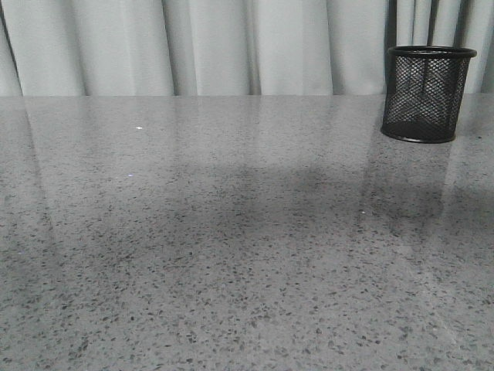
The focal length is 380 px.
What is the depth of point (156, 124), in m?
0.69
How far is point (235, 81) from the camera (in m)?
0.67
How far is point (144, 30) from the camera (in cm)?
62.8
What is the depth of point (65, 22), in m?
0.64
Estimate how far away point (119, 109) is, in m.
0.72
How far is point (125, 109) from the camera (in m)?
0.72
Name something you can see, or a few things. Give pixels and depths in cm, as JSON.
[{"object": "black mesh pen bucket", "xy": [425, 108], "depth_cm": 40.9}, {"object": "grey curtain backdrop", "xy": [132, 47], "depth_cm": 64.0}]
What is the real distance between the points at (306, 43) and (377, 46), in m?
0.14
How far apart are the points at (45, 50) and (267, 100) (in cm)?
38.7
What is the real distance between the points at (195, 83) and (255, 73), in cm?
11.5
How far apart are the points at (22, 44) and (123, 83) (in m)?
0.17
